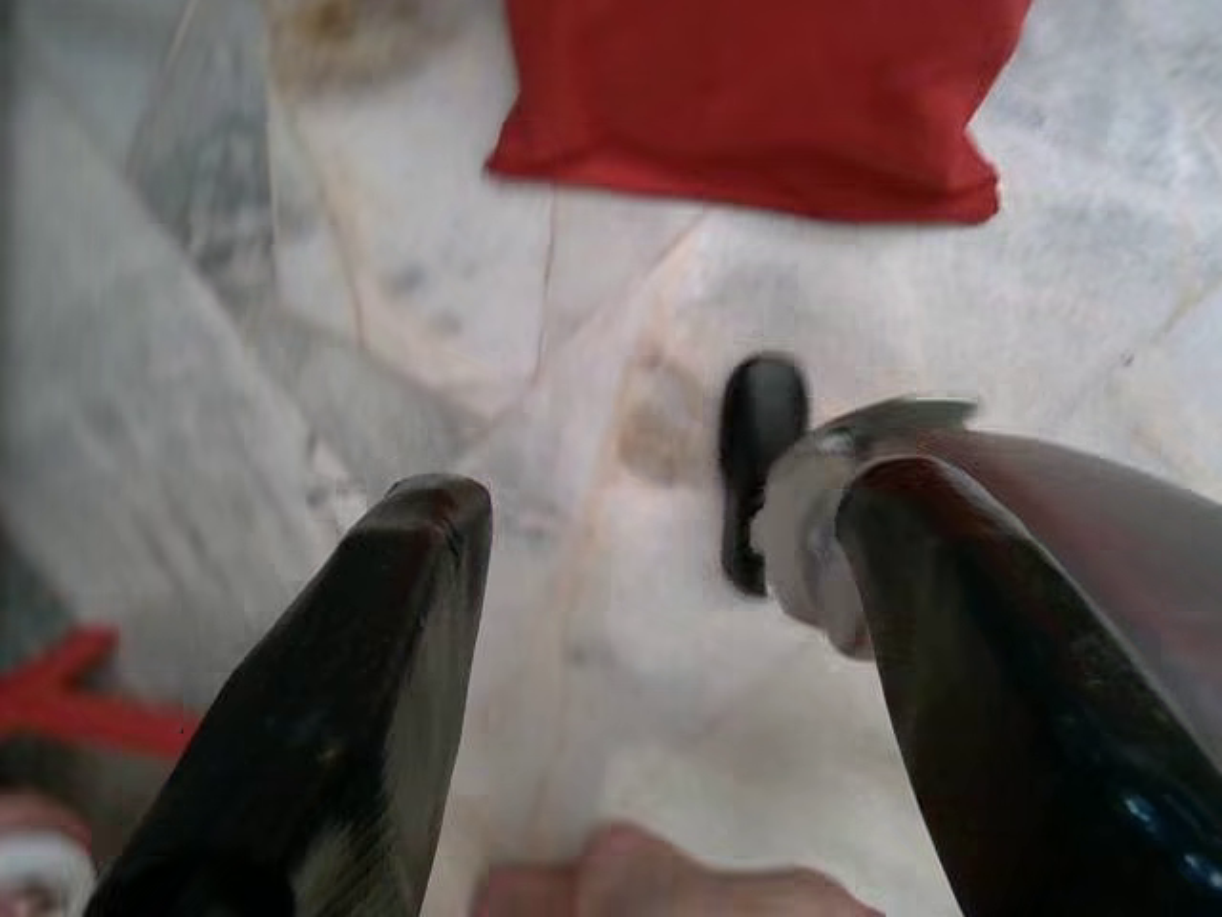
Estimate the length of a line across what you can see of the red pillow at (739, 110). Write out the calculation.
Real size ≈ 32.4 cm
Endpoints: (512, 110), (972, 110)
Apparent size = 972 − 512 = 460 px
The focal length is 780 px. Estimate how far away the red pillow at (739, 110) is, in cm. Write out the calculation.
Distance = focal length × real size ÷ apparent size = 780 × 32.4 ÷ 460 = 54.9 cm
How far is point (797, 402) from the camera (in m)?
0.602
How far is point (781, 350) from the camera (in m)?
0.628
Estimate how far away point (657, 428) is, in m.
0.640
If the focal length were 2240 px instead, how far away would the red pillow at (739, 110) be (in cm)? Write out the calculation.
Distance = focal length × real size ÷ apparent size = 2240 × 32.4 ÷ 460 = 157.8 cm
